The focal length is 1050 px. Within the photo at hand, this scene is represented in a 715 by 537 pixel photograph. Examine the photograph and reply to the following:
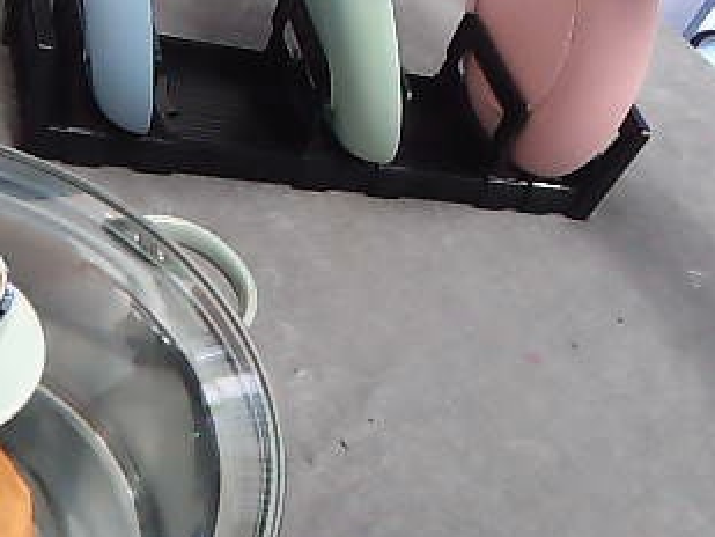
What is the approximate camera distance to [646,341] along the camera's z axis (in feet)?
2.350

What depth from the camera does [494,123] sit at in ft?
2.454

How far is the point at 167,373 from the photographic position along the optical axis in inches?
15.51

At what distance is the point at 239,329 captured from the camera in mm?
386

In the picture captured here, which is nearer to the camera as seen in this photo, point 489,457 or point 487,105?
point 489,457

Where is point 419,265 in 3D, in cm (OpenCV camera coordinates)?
(4.0, -0.2, 68.1)

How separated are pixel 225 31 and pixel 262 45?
0.029m

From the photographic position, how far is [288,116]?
0.714 m

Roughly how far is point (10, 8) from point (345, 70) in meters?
0.226

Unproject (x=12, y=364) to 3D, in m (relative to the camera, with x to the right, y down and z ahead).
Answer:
(-0.098, 0.027, 0.291)

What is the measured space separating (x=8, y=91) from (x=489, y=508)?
0.379 meters

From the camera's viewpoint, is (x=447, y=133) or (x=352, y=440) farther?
(x=447, y=133)

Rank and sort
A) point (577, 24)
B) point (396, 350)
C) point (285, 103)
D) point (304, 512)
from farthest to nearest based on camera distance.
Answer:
point (285, 103), point (577, 24), point (396, 350), point (304, 512)

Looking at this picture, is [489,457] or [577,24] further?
[577,24]

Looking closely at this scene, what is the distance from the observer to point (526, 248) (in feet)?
2.420

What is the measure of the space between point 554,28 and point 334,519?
0.350 metres

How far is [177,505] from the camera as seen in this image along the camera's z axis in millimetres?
392

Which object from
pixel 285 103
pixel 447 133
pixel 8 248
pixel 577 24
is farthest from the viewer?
pixel 447 133

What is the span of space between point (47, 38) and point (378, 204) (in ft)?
0.801

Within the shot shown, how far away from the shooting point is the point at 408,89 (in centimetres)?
74.1

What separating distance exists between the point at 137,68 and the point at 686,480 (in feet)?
1.287

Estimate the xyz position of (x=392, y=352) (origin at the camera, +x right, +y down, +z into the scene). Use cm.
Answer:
(2.0, 4.9, 61.4)

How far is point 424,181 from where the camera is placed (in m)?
0.720
